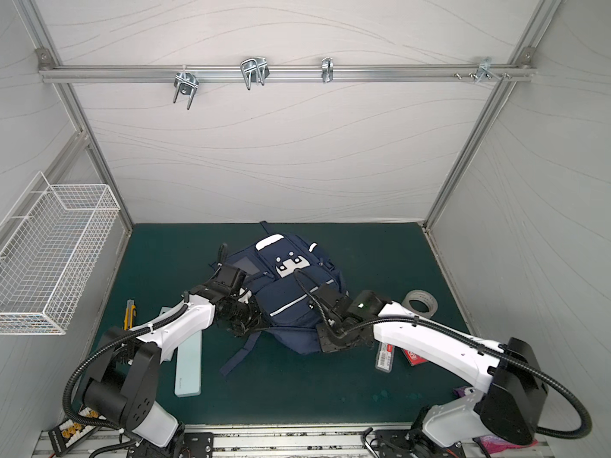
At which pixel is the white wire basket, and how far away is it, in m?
(62, 230), 0.780 m
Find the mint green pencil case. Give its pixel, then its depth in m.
(188, 379), 0.839 m
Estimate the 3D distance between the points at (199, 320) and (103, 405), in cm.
20.1
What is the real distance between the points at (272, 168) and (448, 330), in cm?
76.8
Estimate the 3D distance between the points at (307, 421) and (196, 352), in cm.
34.7
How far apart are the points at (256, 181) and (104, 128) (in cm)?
50.0
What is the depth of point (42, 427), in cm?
77.6
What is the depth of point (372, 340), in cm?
57.3
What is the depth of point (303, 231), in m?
1.250
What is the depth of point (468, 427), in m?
0.541
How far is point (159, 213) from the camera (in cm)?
123.0
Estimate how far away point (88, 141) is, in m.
0.953
